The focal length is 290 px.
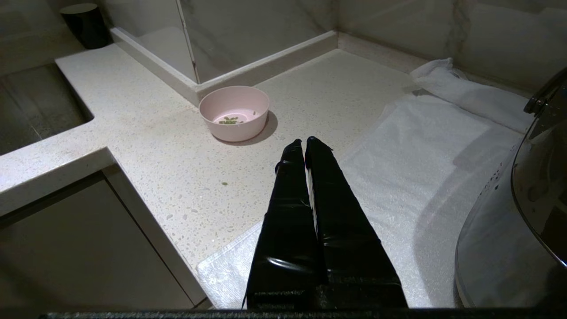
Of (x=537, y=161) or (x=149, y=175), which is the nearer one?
(x=537, y=161)

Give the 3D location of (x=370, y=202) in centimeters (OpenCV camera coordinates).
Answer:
(11.4, 5.2, 37.5)

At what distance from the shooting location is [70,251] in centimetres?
55.6

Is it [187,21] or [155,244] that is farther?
[155,244]

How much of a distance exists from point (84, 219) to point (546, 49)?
86.1 centimetres

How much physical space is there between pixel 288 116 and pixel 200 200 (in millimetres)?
228

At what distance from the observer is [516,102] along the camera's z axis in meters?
0.455

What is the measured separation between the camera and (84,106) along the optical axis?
615 millimetres

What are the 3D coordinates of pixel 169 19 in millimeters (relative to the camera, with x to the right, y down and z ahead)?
(-198, -249, 494)

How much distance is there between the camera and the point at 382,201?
374 millimetres

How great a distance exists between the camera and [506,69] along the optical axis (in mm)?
510

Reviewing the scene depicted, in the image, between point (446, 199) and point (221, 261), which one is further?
point (446, 199)

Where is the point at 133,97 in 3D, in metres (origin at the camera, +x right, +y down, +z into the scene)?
(-0.318, -0.138, 0.601)

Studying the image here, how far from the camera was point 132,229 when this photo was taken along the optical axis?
2.084 ft

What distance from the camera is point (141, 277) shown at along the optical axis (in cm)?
73.5

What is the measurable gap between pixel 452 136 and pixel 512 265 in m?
0.309

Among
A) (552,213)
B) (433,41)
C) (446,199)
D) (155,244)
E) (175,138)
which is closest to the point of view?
(552,213)

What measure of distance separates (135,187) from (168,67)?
30.3 cm

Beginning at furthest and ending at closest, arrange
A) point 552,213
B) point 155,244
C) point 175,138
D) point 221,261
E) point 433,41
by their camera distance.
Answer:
point 155,244
point 433,41
point 175,138
point 221,261
point 552,213

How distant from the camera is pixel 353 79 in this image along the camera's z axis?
0.623m

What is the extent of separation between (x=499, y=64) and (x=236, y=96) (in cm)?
48.5

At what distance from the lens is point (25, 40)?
0.775m

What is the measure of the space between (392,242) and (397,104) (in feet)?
0.953
